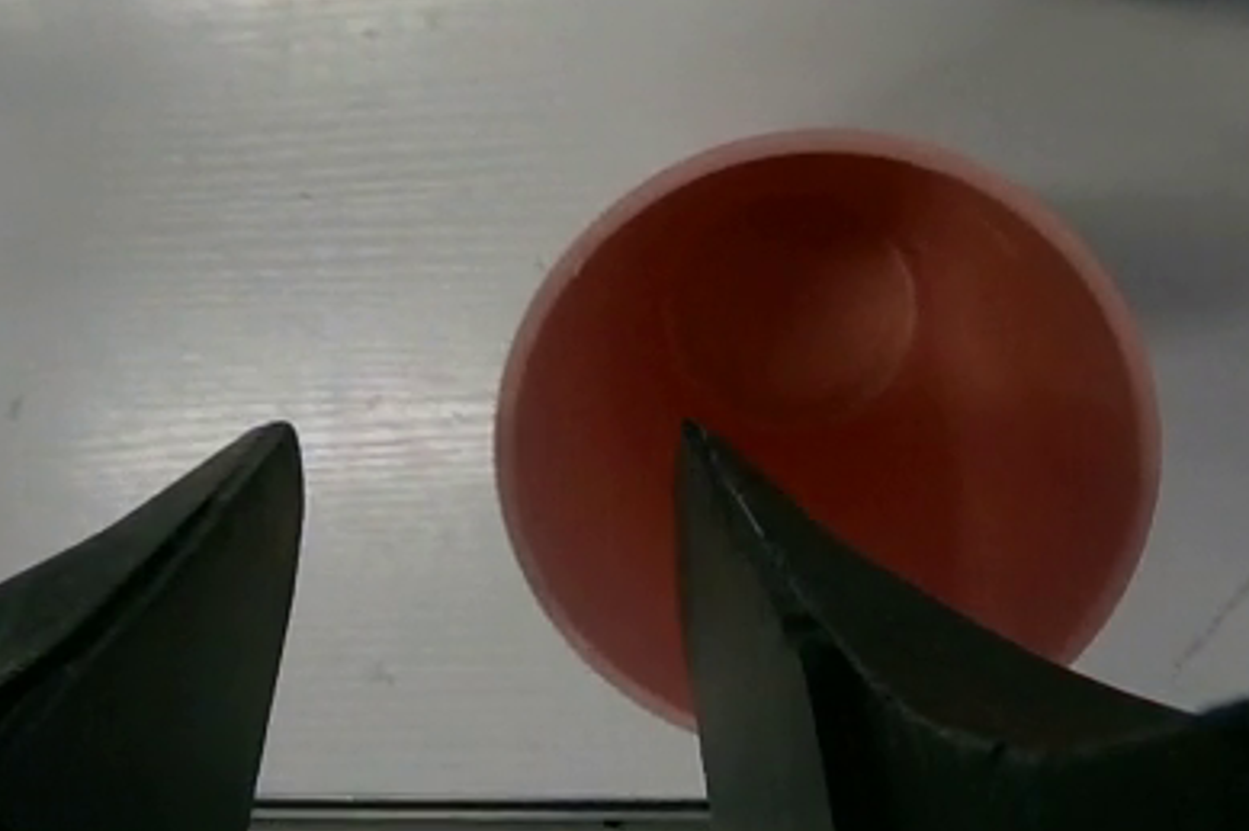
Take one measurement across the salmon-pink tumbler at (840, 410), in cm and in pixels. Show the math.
Real span ≈ 8.8 cm
Endpoints: (499, 469), (1144, 359)
Span in the image = sqrt((1144 - 499)^2 + (469 - 359)^2) = 654 px
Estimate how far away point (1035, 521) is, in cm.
19.3
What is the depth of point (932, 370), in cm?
25.4
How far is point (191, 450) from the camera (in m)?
0.33
